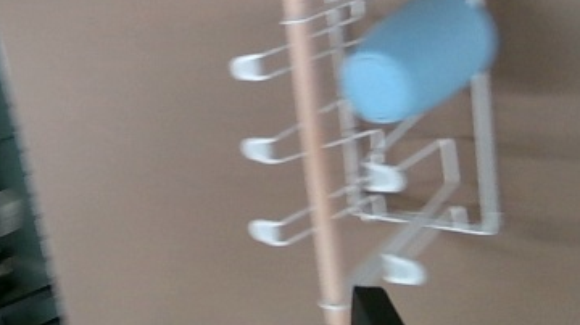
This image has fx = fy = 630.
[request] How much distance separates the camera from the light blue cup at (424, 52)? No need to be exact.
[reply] ~41 cm.
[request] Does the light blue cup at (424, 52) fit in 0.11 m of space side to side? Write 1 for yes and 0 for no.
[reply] 1
